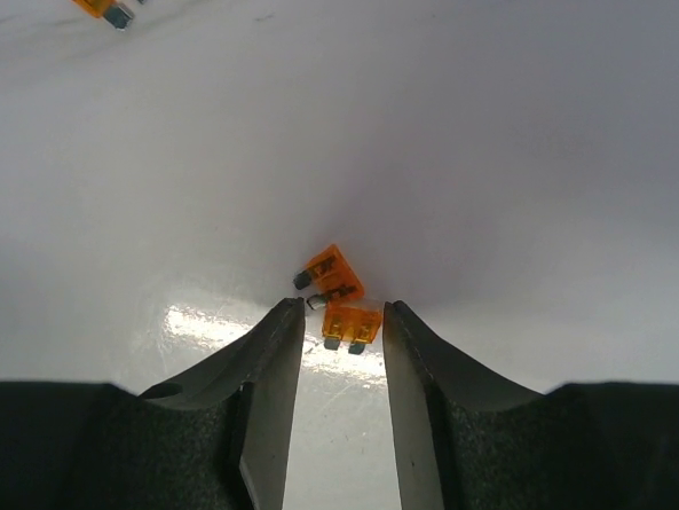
Prompt: Do you think pixel (369,485) or pixel (54,219) is closer to the camera?
Response: pixel (54,219)

Prompt: So is pixel (626,330) further from the camera than 9 centimetres, would you say?
Response: yep

Prompt: How far is pixel (40,446) from pixel (54,219)? In centimetres, please. Round it. Write numbers in words.
Response: fourteen centimetres

Prompt: Looking at this photo, is pixel (5,268) farther from the camera than pixel (40,446)?
Response: yep

Prompt: Report the depth value at pixel (593,0). In centimetres, please. Round it. Write numbers in words.
Response: twelve centimetres

